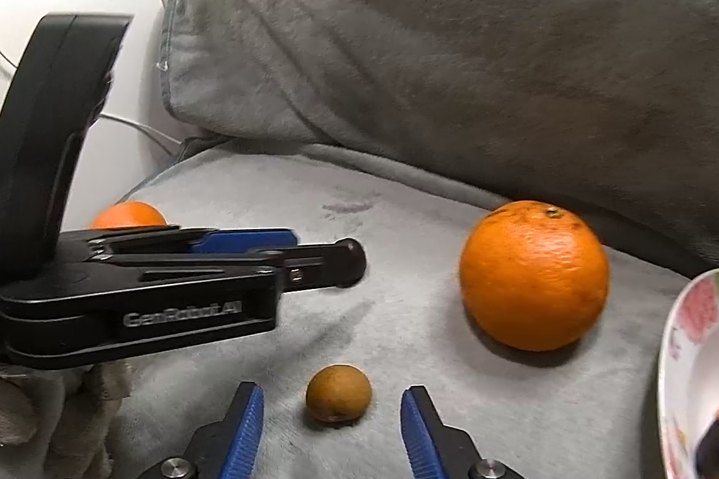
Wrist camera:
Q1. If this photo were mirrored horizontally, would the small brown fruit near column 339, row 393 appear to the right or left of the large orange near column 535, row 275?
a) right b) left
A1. a

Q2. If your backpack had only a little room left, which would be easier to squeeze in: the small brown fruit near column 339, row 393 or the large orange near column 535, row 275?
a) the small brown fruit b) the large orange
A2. a

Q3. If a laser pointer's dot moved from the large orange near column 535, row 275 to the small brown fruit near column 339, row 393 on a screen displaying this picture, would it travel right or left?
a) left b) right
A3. a

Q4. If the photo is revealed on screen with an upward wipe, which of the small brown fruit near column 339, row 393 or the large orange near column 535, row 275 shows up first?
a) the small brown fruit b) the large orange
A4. a

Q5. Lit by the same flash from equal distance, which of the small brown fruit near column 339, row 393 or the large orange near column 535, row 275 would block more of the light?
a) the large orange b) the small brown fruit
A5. a

